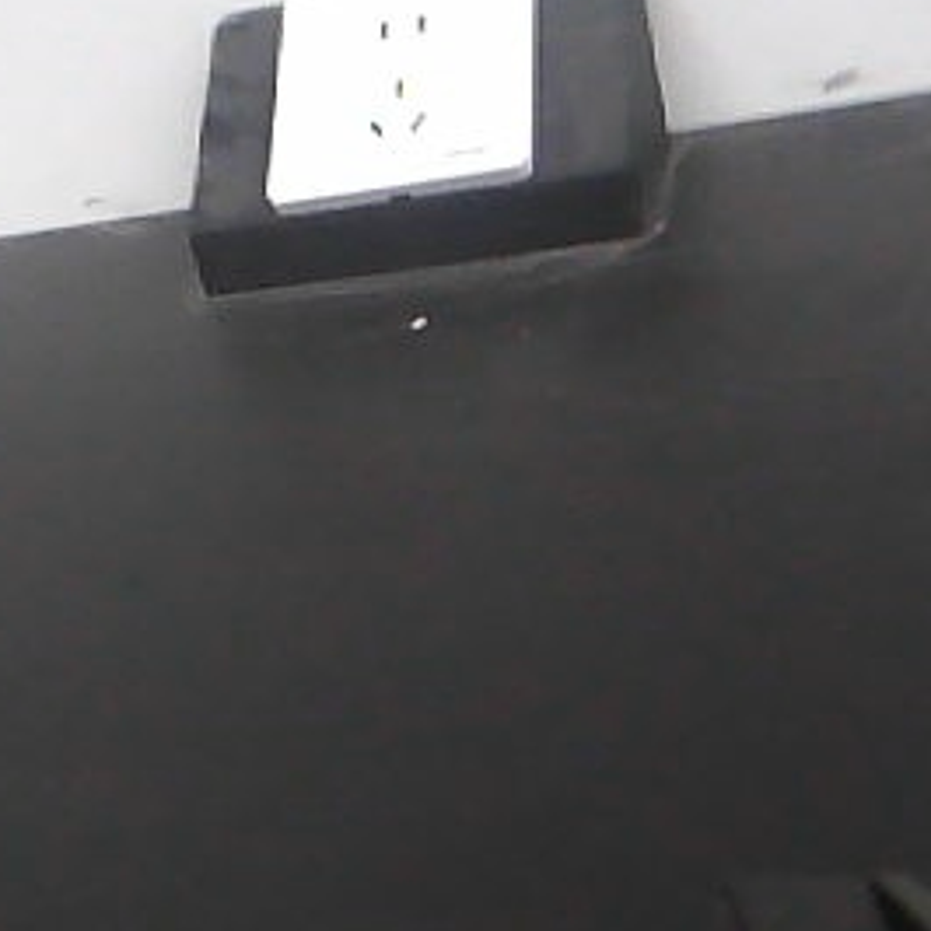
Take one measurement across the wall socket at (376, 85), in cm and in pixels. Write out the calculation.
Actual size ≈ 8.8 cm
Opposite edges: (275, 100), (534, 63)
Size in the image = √((534 − 275)² + (100 − 63)²) = 262 px
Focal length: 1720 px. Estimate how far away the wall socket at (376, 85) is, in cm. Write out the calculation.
Distance from the camera = focal length × actual size ÷ size in the image = 1720 × 8.8 ÷ 262 = 57.8 cm
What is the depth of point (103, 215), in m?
0.674
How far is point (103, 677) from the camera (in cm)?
39.8
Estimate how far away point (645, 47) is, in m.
0.561
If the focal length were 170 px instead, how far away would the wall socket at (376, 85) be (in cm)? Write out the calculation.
Distance from the camera = focal length × actual size ÷ size in the image = 170 × 8.8 ÷ 262 = 5.7 cm
